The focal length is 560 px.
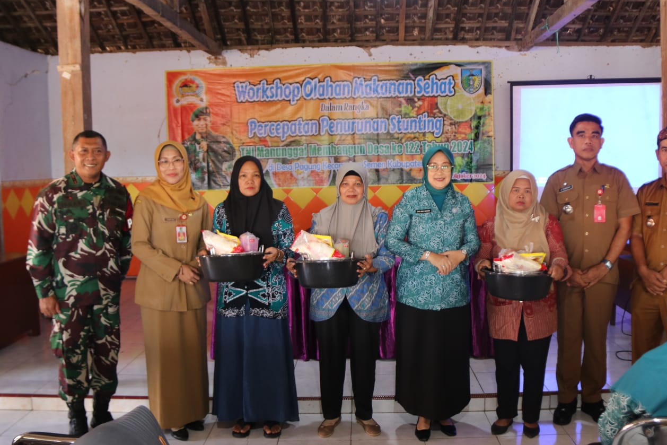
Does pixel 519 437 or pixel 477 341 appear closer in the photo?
pixel 519 437

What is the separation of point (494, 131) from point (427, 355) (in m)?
4.38

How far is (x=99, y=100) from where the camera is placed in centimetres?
689

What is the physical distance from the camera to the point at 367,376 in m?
2.84

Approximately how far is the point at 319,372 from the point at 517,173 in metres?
1.43

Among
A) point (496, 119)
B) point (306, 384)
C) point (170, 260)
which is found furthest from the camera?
point (496, 119)

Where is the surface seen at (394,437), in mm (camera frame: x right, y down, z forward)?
(319, 1119, 2882)

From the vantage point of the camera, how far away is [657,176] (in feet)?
20.0

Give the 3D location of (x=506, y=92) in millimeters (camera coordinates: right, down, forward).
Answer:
(2050, -1538, 6493)

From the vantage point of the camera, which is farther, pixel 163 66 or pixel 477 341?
pixel 163 66

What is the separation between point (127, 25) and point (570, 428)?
610 centimetres

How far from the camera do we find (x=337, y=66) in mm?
6345

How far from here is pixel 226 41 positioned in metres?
6.66

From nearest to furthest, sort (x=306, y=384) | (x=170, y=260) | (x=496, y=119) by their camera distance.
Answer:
1. (x=170, y=260)
2. (x=306, y=384)
3. (x=496, y=119)

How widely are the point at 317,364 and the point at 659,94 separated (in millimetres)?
5117

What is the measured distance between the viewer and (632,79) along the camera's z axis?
242 inches

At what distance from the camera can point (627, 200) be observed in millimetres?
2847

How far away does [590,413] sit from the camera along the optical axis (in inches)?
118

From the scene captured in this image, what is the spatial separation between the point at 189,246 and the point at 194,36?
12.3ft

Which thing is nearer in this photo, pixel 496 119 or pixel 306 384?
pixel 306 384

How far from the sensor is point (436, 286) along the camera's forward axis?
2.65 m

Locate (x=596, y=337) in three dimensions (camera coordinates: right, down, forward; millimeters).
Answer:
(1399, 611, 2900)

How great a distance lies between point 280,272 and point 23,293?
2.78m
